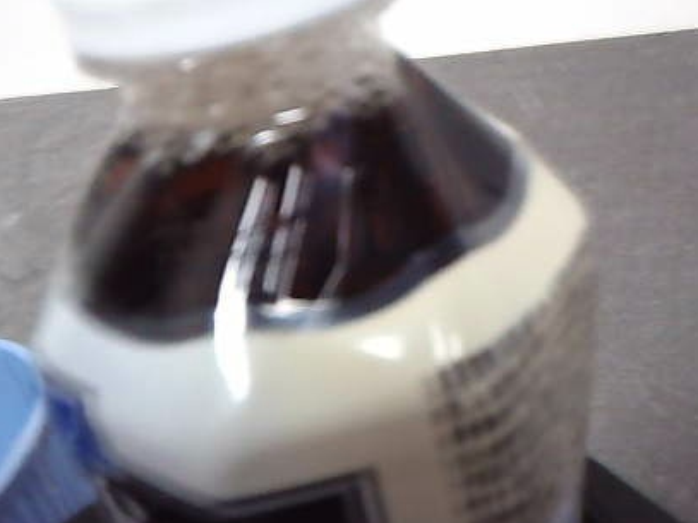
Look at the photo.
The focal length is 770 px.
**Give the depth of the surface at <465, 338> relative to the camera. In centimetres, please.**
6.5cm.

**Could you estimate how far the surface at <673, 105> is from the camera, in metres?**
0.450m.

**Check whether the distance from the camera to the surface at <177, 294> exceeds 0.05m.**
Yes.

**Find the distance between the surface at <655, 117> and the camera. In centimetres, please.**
44.3cm.

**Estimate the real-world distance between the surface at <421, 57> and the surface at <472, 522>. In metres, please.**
0.560m.

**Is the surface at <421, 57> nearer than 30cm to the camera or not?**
No.

